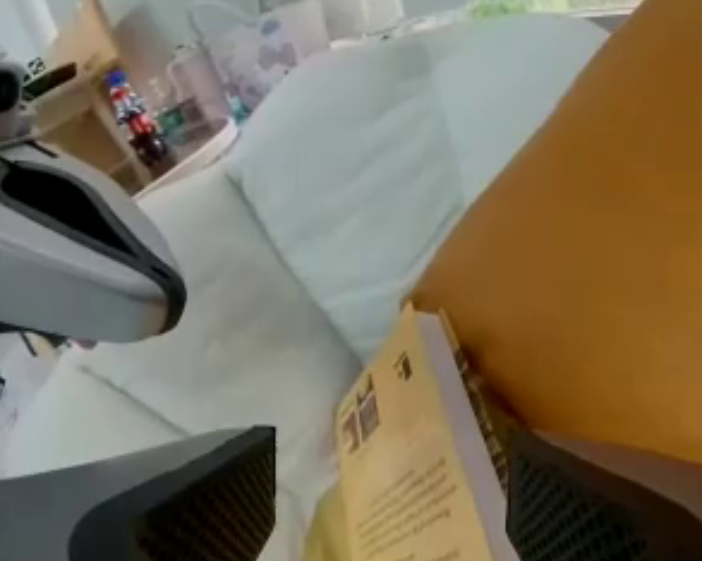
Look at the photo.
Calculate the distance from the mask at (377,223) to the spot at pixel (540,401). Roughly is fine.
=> I'd need a view that shows the mask, and this one doesn't.
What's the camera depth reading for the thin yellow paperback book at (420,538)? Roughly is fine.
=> 18 cm
